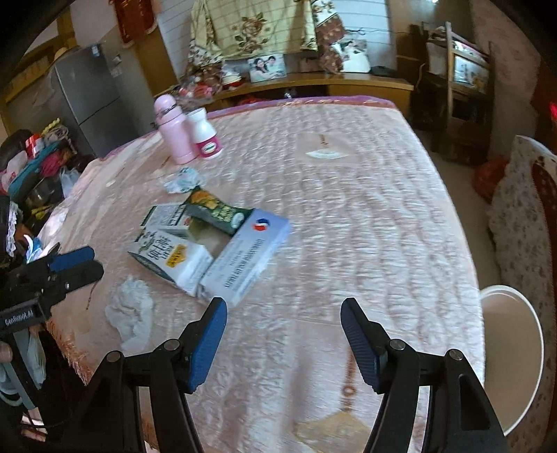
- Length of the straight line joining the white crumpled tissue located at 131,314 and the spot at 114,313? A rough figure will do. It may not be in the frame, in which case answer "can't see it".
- 3 centimeters
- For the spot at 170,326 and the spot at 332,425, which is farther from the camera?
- The spot at 170,326
